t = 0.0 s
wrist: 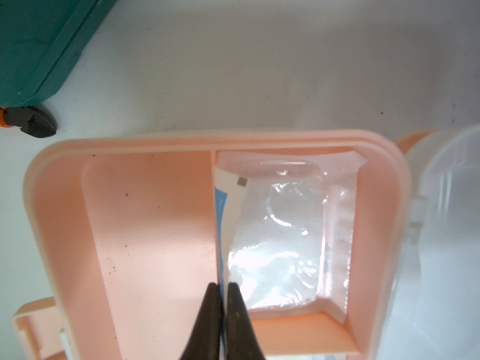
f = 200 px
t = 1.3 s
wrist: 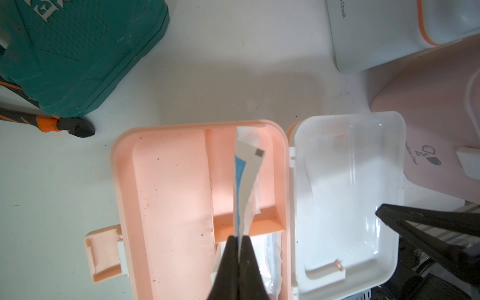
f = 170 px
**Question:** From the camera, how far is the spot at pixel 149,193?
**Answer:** Around 0.169 m.

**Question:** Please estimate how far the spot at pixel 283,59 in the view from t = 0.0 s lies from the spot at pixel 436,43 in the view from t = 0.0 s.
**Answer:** Estimated: 0.132 m.

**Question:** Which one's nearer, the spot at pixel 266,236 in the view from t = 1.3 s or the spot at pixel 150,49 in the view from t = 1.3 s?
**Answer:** That's the spot at pixel 266,236 in the view from t = 1.3 s.

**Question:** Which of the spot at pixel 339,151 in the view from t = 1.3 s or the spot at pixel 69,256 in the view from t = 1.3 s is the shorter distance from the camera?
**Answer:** The spot at pixel 339,151 in the view from t = 1.3 s.

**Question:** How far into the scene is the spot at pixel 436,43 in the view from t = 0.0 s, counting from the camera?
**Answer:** 0.188 m from the camera.

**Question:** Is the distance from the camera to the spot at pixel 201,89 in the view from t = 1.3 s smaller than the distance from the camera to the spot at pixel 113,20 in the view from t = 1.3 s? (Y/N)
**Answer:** N

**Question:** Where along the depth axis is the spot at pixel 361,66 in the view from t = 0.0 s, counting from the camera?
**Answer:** The depth is 0.189 m.

